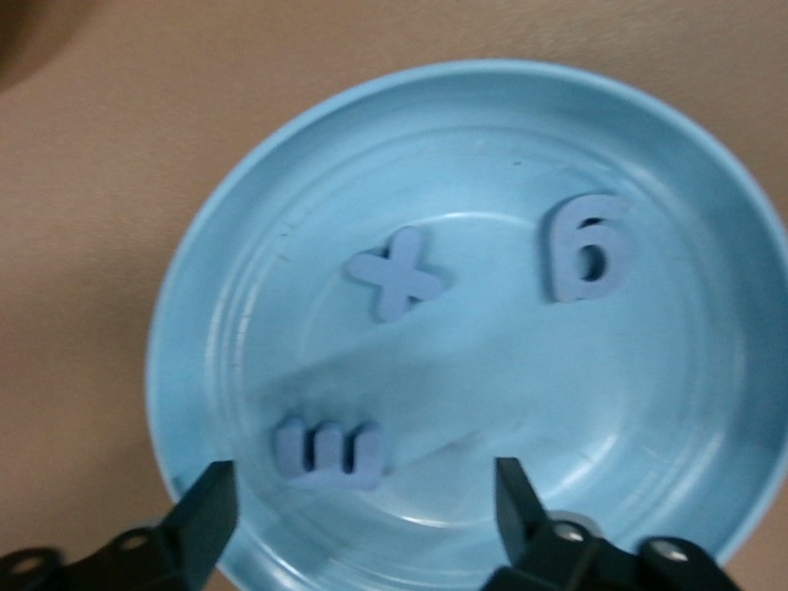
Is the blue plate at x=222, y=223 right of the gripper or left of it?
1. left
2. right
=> 1.
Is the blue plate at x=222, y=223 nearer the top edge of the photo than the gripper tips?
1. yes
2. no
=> 1.
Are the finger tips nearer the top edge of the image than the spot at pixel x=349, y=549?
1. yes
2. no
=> 1.
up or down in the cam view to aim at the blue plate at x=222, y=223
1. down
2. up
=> 2.
